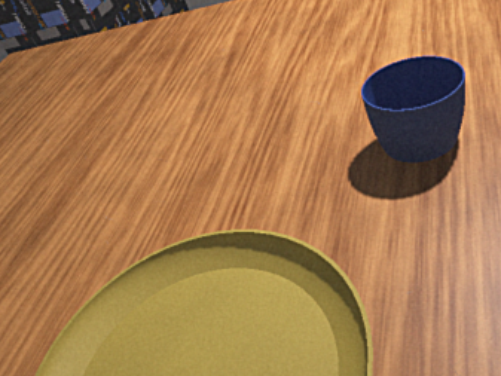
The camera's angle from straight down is 54°.
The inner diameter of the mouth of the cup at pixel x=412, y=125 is 6.6 centimetres.
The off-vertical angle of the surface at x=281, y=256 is 53°.
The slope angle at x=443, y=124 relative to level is 83°.
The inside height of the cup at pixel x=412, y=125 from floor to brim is 4.5 centimetres.
